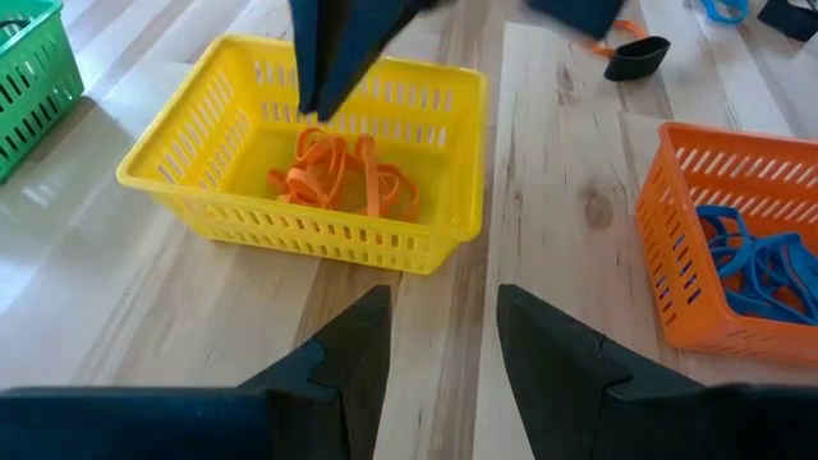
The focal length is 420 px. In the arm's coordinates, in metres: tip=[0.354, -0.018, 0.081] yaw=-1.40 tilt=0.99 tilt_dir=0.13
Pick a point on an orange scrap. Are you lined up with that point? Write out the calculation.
Orange scrap: pixel (311, 183)
Spot straight below the gripper: (423, 398)
Offset right in the image ≈ -0.057 m
Offset up in the image ≈ 0.093 m
Image right, in the arm's axes = (cos(yaw), sin(yaw)) = (cos(-1.40), sin(-1.40)) = (0.170, -0.985)
Image up, in the arm's axes = (-sin(yaw), cos(yaw)) = (0.985, 0.170)
Move = offset right × image right + offset up × image up = -0.057 × (0.170, -0.985) + 0.093 × (0.985, 0.170) = (0.082, 0.072) m
Goal = tip + move = (0.354, -0.018) + (0.082, 0.072) = (0.436, 0.054) m
Distance to move = √(0.082² + 0.072²) = 0.109 m
Lined up (within 0.02 m)? 0.109 ≥ 0.02, so no
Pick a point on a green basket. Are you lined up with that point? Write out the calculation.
Green basket: pixel (41, 82)
Spot straight below the gripper: (423, 398)
Offset right in the image ≈ -0.222 m
Offset up in the image ≈ 0.163 m
Image right, in the arm's axes = (cos(yaw), sin(yaw)) = (cos(-1.40), sin(-1.40)) = (0.170, -0.985)
Image up, in the arm's axes = (-sin(yaw), cos(yaw)) = (0.985, 0.170)
Move = offset right × image right + offset up × image up = -0.222 × (0.170, -0.985) + 0.163 × (0.985, 0.170) = (0.123, 0.246) m
Goal = tip + move = (0.354, -0.018) + (0.123, 0.246) = (0.477, 0.228) m
Distance to move = √(0.123² + 0.246²) = 0.275 m
Lined up (within 0.02 m)? 0.275 ≥ 0.02, so no
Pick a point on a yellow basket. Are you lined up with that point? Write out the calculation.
Yellow basket: pixel (220, 136)
Spot straight below the gripper: (423, 398)
Offset right in the image ≈ -0.113 m
Offset up in the image ≈ 0.131 m
Image right, in the arm's axes = (cos(yaw), sin(yaw)) = (cos(-1.40), sin(-1.40)) = (0.170, -0.985)
Image up, in the arm's axes = (-sin(yaw), cos(yaw)) = (0.985, 0.170)
Move = offset right × image right + offset up × image up = -0.113 × (0.170, -0.985) + 0.131 × (0.985, 0.170) = (0.110, 0.134) m
Goal = tip + move = (0.354, -0.018) + (0.110, 0.134) = (0.464, 0.116) m
Distance to move = √(0.110² + 0.134²) = 0.173 m
Lined up (within 0.02 m)? 0.173 ≥ 0.02, so no
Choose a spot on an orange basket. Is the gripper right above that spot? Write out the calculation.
Orange basket: pixel (745, 171)
Spot straight below the gripper: (423, 398)
Offset right in the image ≈ 0.178 m
Offset up in the image ≈ 0.111 m
Image right, in the arm's axes = (cos(yaw), sin(yaw)) = (cos(-1.40), sin(-1.40)) = (0.170, -0.985)
Image up, in the arm's axes = (-sin(yaw), cos(yaw)) = (0.985, 0.170)
Move = offset right × image right + offset up × image up = 0.178 × (0.170, -0.985) + 0.111 × (0.985, 0.170) = (0.140, -0.156) m
Goal = tip + move = (0.354, -0.018) + (0.140, -0.156) = (0.494, -0.174) m
Distance to move = √(0.140² + (-0.156)²) = 0.210 m
Lined up (within 0.02 m)? 0.210 ≥ 0.02, so no
